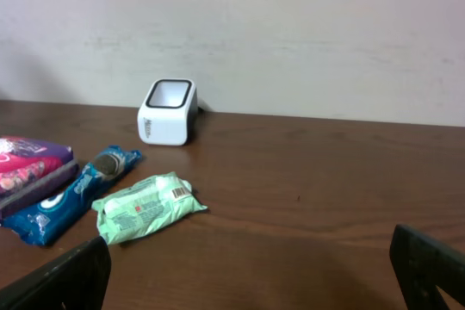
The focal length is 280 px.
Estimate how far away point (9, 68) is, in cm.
65.8
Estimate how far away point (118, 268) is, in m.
0.282
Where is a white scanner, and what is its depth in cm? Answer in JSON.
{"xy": [168, 112], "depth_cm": 47.1}
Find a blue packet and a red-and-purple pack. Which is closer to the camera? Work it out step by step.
Blue packet: pixel (41, 222), depth ≈ 30.3 cm
Red-and-purple pack: pixel (22, 167), depth ≈ 34.0 cm
Depths: 30.3 < 34.0
Closer to the camera: blue packet
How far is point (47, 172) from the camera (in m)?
0.362
